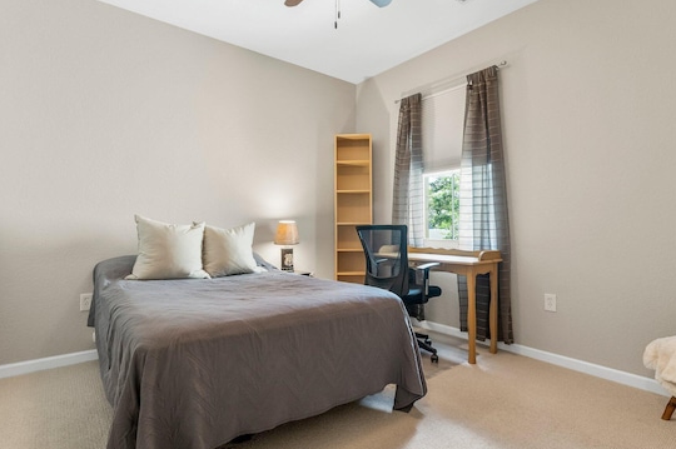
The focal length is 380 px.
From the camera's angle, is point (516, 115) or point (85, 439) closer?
point (85, 439)

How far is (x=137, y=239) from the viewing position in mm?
2987

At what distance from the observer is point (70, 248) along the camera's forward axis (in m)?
2.69

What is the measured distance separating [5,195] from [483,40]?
3830 millimetres

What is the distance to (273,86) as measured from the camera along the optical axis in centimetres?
381

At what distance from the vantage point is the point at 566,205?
9.12 ft

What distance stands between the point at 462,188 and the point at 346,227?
1440mm

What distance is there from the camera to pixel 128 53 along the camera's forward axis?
2.96 m

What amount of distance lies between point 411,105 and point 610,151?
1782 millimetres

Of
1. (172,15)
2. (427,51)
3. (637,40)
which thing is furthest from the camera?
(427,51)

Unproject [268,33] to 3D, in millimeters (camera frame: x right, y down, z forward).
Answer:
(-625, -1715, 3343)

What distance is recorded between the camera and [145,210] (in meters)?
3.02

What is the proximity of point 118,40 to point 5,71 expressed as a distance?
800mm

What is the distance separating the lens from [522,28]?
301cm

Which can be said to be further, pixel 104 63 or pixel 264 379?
pixel 104 63

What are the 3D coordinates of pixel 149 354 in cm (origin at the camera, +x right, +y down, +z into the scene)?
(-65, 45, 128)

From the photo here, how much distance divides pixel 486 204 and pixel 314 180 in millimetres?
1793

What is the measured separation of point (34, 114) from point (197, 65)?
1.31 m

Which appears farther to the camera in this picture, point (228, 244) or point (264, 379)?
point (228, 244)

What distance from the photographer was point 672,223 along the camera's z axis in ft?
7.55

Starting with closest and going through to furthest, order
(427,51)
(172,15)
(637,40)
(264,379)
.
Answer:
(264,379)
(637,40)
(172,15)
(427,51)

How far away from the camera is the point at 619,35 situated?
252 cm

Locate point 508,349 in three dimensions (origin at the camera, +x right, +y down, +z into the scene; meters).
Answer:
(1.39, 1.02, 3.08)
